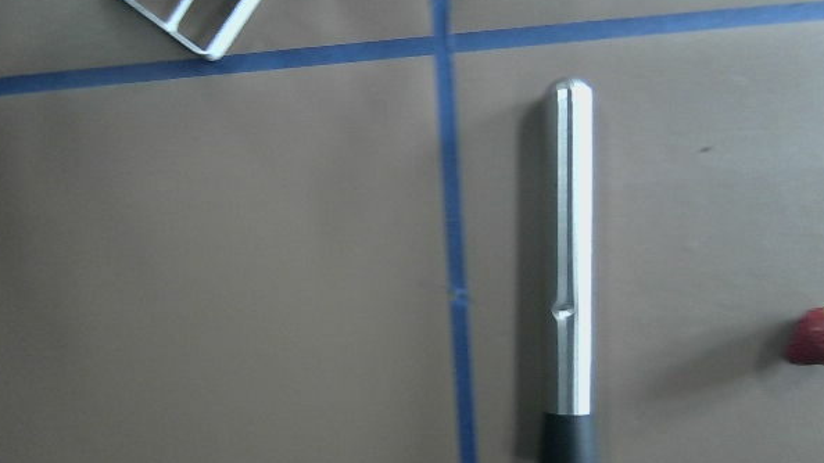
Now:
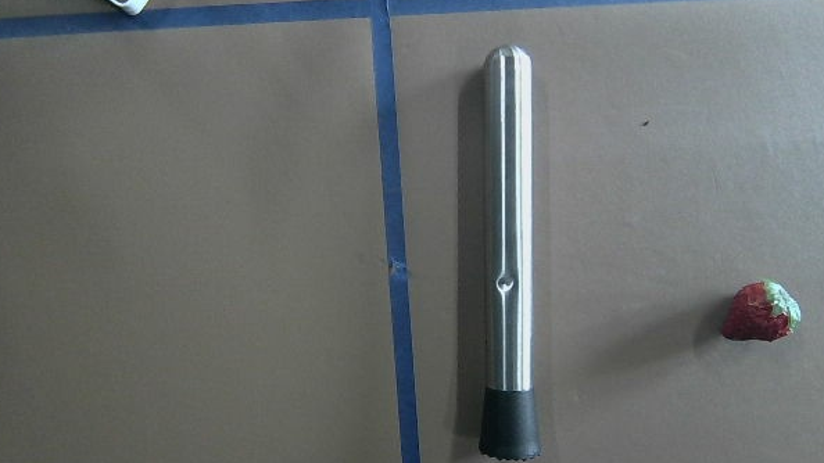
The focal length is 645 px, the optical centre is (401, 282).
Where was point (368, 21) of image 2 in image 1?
[431, 58]
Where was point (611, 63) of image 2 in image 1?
[670, 91]
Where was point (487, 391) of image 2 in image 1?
[545, 415]
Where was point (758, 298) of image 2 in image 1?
[822, 323]
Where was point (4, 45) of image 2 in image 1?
[97, 91]
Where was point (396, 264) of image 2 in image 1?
[456, 290]
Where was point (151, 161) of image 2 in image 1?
[229, 195]
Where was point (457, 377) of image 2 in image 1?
[516, 399]
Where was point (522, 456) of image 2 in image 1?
out of view
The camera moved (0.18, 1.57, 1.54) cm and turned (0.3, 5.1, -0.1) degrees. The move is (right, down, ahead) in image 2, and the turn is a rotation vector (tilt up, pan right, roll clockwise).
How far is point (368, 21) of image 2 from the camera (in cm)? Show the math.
Same point in image 1: (431, 58)
Lens distortion: small
With the camera's turn undone = (431, 58) rotated by (-0.3, -5.1, 0.1) degrees = (374, 62)
Shift in y = 62 - 21 = 41 px
Pixels from centre = 62 - 282 = -220 px
Depth = (focal length · move down - pixels from centre · move ahead) / shift = (645 · 1.57 - (-220) · 1.54) / 41 = (1012.65 - (-338.8)) / 41 = 1351.45 / 41 = 33.0 cm
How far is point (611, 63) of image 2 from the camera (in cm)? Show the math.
Same point in image 1: (670, 91)
Lens distortion: small
With the camera's turn undone = (670, 91) rotated by (-0.3, -5.1, 0.1) degrees = (605, 101)
Shift in y = 101 - 63 = 38 px
Pixels from centre = 101 - 282 = -181 px
Depth = (focal length · move down - pixels from centre · move ahead) / shift = (645 · 1.57 - (-181) · 1.54) / 38 = (1012.65 - (-278.74)) / 38 = 1291.39 / 38 = 34.0 cm
